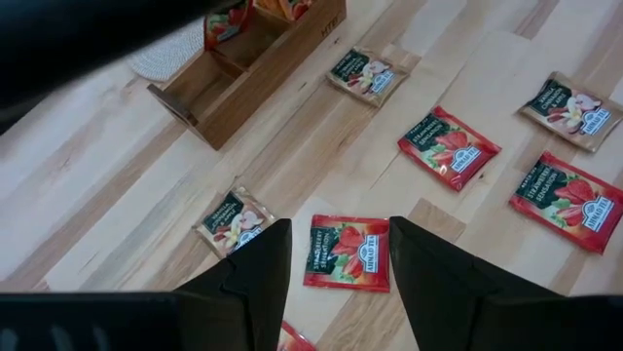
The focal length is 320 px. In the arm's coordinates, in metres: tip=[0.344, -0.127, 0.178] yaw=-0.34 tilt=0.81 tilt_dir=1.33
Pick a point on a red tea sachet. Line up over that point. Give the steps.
Red tea sachet: pixel (563, 198)
Where the gripper would land: (348, 293)
Offset right in the image ≈ 0.193 m
Offset up in the image ≈ 0.074 m
Image right, in the arm's axes = (cos(yaw), sin(yaw)) = (cos(-0.34), sin(-0.34)) = (0.943, -0.333)
Image up, in the arm's axes = (-sin(yaw), cos(yaw)) = (0.333, 0.943)
Move = offset right × image right + offset up × image up = 0.193 × (0.943, -0.333) + 0.074 × (0.333, 0.943) = (0.207, 0.006) m
Target = tip + move = (0.344, -0.127) + (0.207, 0.006) = (0.551, -0.121) m
Distance to move = √(0.207² + 0.006²) = 0.207 m
Already lined up (within 0.02 m)? 0.207 ≥ 0.02, so no
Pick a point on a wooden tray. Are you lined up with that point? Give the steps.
Wooden tray: pixel (230, 100)
Where the gripper would land: (348, 293)
Offset right in the image ≈ -0.113 m
Offset up in the image ≈ 0.186 m
Image right, in the arm's axes = (cos(yaw), sin(yaw)) = (cos(-0.34), sin(-0.34)) = (0.943, -0.333)
Image up, in the arm's axes = (-sin(yaw), cos(yaw)) = (0.333, 0.943)
Move = offset right × image right + offset up × image up = -0.113 × (0.943, -0.333) + 0.186 × (0.333, 0.943) = (-0.045, 0.213) m
Target = tip + move = (0.344, -0.127) + (-0.045, 0.213) = (0.299, 0.086) m
Distance to move = √((-0.045)² + 0.213²) = 0.218 m
Lined up (within 0.02 m)? 0.218 ≥ 0.02, so no
